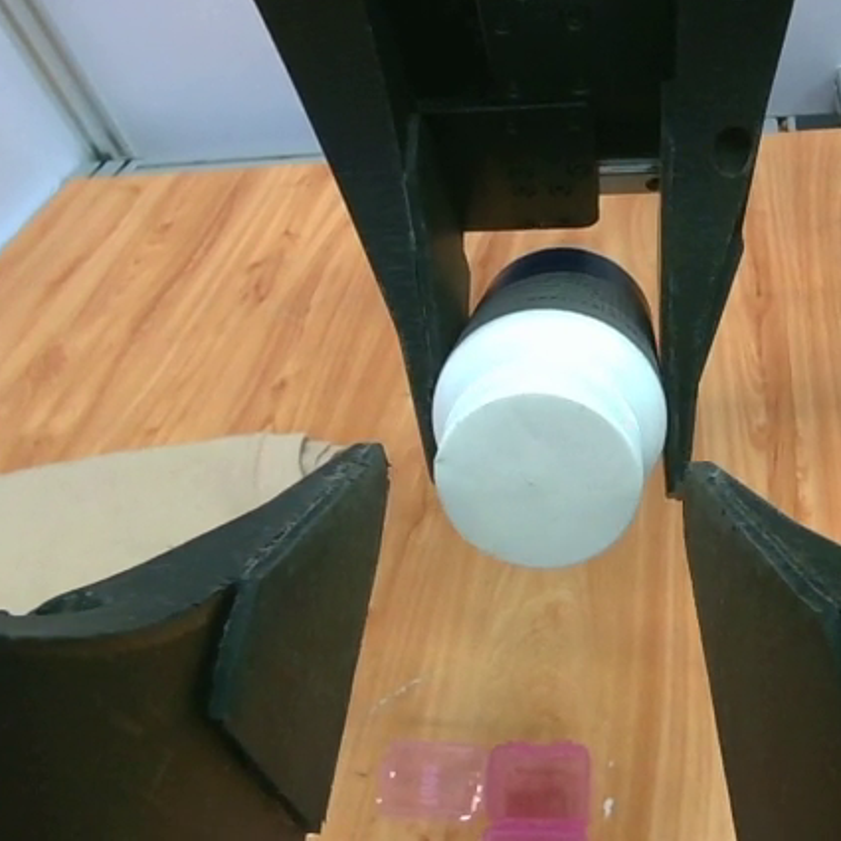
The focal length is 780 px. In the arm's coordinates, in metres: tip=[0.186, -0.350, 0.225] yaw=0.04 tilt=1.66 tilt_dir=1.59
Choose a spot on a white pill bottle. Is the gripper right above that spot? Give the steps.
White pill bottle: pixel (549, 406)
Spot straight below the gripper: (532, 469)
Offset right in the picture ≈ 0.007 m
Offset up in the picture ≈ -0.001 m
Picture right, in the arm's axes = (cos(yaw), sin(yaw)) = (cos(0.04), sin(0.04)) = (0.999, 0.040)
Picture up, in the arm's axes = (-sin(yaw), cos(yaw)) = (-0.040, 0.999)
Move = offset right × picture right + offset up × picture up = 0.007 × (0.999, 0.040) + (-0.001) × (-0.040, 0.999) = (0.007, -0.001) m
Target = tip + move = (0.186, -0.350) + (0.007, -0.001) = (0.193, -0.351) m
Distance to move = √(0.007² + (-0.001)²) = 0.007 m
Lined up (within 0.02 m)? 0.007 < 0.02, so yes
